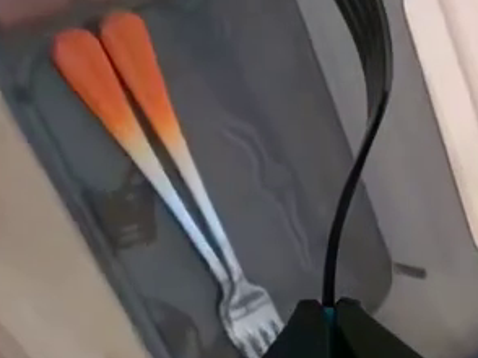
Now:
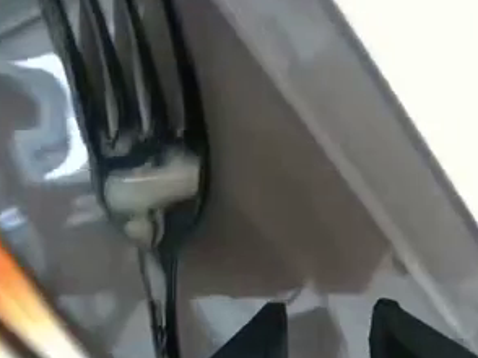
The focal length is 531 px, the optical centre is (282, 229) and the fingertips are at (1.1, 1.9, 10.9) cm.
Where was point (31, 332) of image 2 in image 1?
[173, 149]
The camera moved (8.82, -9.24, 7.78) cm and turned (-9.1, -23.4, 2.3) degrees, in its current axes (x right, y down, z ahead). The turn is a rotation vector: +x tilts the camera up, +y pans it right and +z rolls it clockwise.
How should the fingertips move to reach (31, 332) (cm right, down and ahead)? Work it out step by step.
In image 1: (173, 149)
Lens distortion: small
With the camera's turn undone = (173, 149) rotated by (9.1, 23.4, -2.3) degrees = (388, 59)
Disparity in x = 388 − 31 = 357 px
Pixels from centre = 388 − 282 = 106 px
Depth = (focal length × move right − pixels from centre × move ahead) ÷ disparity = (531 × 8.82 − 106 × 7.78) ÷ 357 = (4683.42 − 824.68) ÷ 357 = 3858.74 ÷ 357 = 10.8 cm
Right of the camera = (x − centre x) × depth ÷ focal length = (31 − 282) × 10.8 ÷ 531 = -5.1 cm
Down from the camera = (y − centre y) × depth ÷ focal length = (332 − 229) × 10.8 ÷ 531 = 2.1 cm
From the fingertips = (right, down, depth) − fingertips = (-5.1, 2.1, 10.8) − (1.1, 1.9, 10.9) = (-6.2, 0.2, -0.1) cm
Would closing now pinch that exact spot? no
